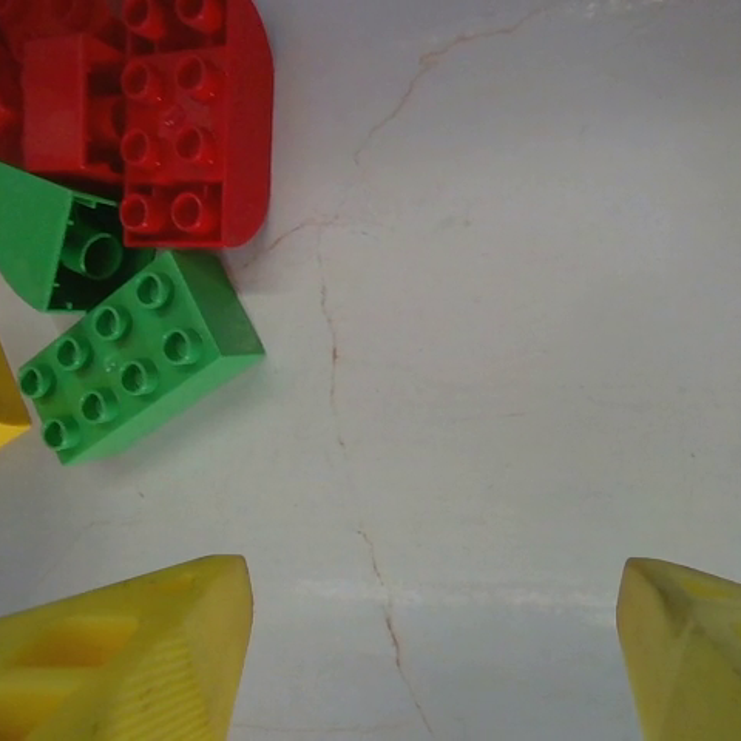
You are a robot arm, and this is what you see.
**Question:** A sideways reach starts at the small green studded plastic brick @ [172, 335] and ends at the green lego @ [51, 235]. Which image direction is that, right or left?
**Answer:** left

**Question:** If you sort the small green studded plastic brick @ [172, 335] and the green lego @ [51, 235] by negative x ascending, which is at index 0, the green lego @ [51, 235] or the small green studded plastic brick @ [172, 335]?
**Answer:** the small green studded plastic brick

